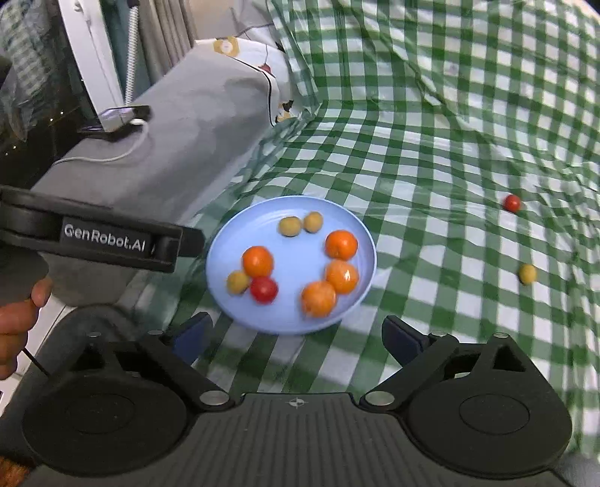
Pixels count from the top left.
After rotating the image 180 degrees, is the phone seen at (113,126) on the right or left of the red fruit seen at (263,288)?
Right
Starting at the red fruit seen at (263,288) and applying the offset to the phone seen at (113,126) twice, on which side of the phone seen at (113,126) do you land, right or left?
Left
